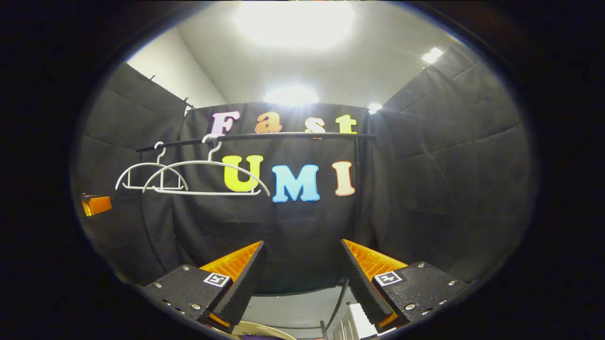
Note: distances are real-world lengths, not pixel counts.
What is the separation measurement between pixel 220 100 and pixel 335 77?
94.34 inches

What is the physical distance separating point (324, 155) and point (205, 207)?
3.325 feet

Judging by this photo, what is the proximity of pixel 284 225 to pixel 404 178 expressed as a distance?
0.852 meters

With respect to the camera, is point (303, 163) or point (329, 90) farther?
point (329, 90)

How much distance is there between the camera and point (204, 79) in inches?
69.37

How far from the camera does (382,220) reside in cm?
83.8

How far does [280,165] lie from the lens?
110.2cm

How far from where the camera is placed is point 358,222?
1.003 meters

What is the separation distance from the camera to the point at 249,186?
1015 mm

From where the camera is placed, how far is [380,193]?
912 millimetres

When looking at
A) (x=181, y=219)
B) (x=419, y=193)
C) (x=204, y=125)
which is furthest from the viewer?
(x=204, y=125)

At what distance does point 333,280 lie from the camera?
37.26 inches

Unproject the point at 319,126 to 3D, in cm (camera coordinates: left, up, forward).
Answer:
(-13.9, 44.8, 121.2)

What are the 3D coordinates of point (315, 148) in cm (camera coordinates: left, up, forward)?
(-9.4, 21.6, 114.7)

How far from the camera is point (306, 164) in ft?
3.653

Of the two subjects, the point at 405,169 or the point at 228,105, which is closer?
the point at 405,169

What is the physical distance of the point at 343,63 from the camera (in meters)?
1.778

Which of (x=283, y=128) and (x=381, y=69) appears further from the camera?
(x=381, y=69)

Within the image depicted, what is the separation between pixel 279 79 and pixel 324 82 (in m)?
0.832

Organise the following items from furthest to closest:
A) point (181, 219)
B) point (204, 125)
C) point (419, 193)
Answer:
point (204, 125), point (181, 219), point (419, 193)

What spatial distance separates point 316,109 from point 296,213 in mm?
1026

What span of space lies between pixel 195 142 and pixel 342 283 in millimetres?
1474

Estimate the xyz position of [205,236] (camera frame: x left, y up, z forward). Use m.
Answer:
(0.733, -0.539, 0.872)
